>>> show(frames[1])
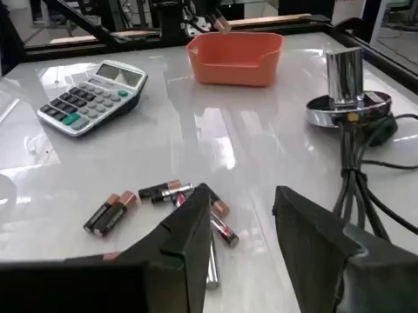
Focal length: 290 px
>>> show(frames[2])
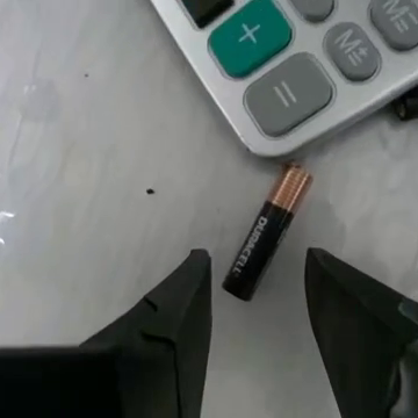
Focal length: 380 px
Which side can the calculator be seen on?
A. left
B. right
B
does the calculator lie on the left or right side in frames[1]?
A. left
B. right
A
